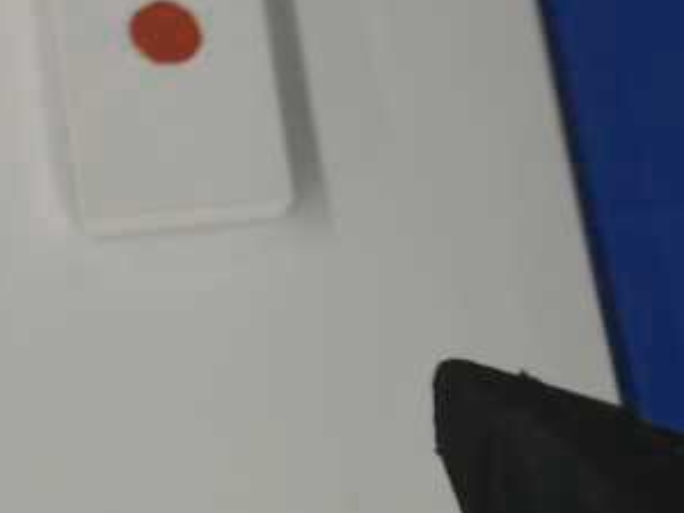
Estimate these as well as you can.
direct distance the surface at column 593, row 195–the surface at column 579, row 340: 4.2 centimetres
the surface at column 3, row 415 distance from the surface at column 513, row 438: 26.7 centimetres
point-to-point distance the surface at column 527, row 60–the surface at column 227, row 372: 12.4 centimetres
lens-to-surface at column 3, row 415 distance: 37.6 centimetres
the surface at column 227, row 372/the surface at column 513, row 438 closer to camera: The surface at column 513, row 438
